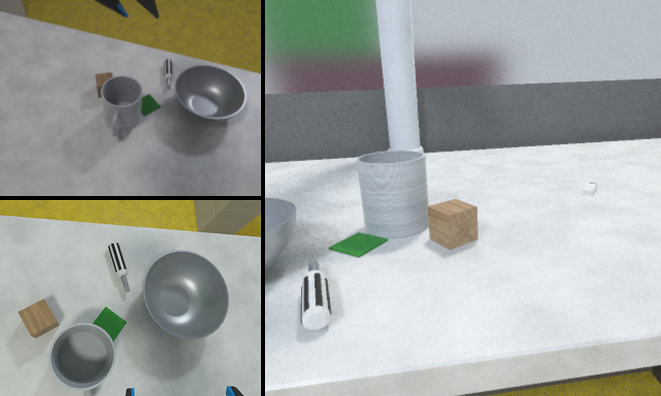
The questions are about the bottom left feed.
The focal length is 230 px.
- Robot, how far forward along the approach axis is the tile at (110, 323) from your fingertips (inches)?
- 10.7 inches
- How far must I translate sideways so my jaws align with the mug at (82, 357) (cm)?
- left by 9.9 centimeters
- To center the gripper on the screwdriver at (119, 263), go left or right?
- left
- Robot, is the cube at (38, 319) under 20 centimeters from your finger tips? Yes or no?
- no
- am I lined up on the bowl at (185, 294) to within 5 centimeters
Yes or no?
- no
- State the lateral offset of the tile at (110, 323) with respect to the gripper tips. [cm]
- left by 5.5 centimeters
